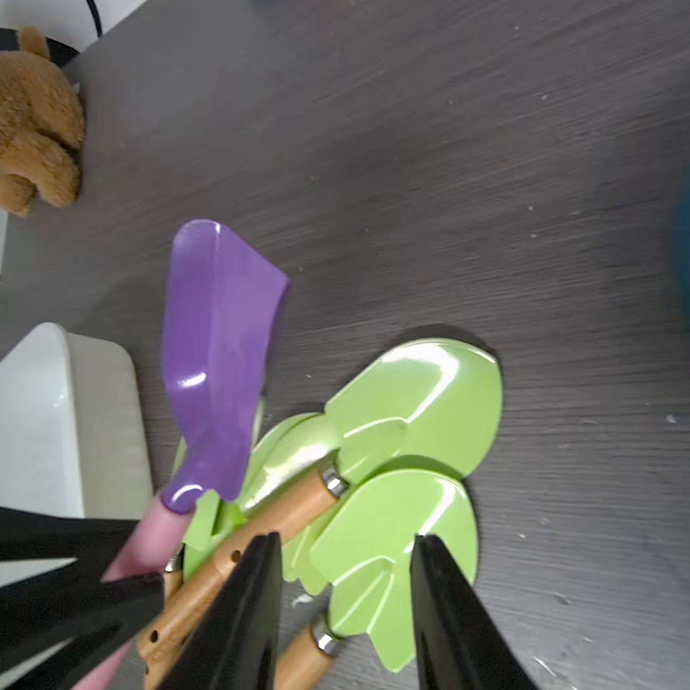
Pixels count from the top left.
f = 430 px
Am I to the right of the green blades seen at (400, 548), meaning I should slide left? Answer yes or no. no
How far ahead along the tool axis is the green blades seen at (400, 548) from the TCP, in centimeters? 8.8 centimeters more.
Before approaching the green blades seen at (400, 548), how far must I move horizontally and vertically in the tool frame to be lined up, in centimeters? Go 2.4 centimeters to the right and 11.8 centimeters down.
